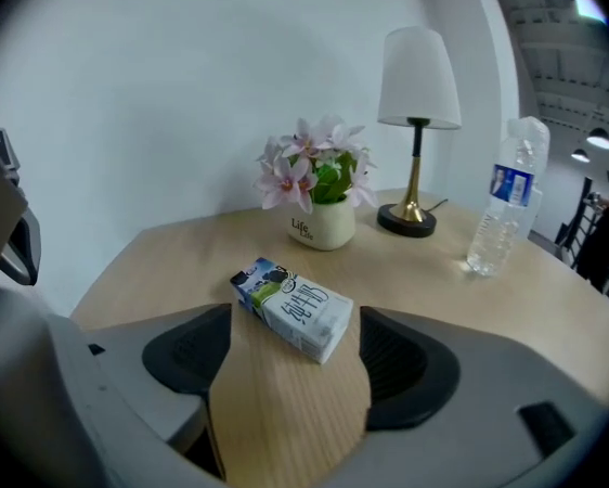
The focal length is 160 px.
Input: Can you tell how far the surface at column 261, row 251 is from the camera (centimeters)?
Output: 28.9
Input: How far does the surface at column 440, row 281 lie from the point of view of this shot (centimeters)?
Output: 20.1
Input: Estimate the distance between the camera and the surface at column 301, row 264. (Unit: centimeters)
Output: 25.9
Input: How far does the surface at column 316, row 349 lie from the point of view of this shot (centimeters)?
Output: 12.1
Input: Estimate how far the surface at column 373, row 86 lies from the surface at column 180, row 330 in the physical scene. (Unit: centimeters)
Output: 70.7
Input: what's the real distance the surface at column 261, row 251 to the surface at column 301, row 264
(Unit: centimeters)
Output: 8.1
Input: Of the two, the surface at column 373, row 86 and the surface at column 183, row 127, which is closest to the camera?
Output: surface at column 183, row 127
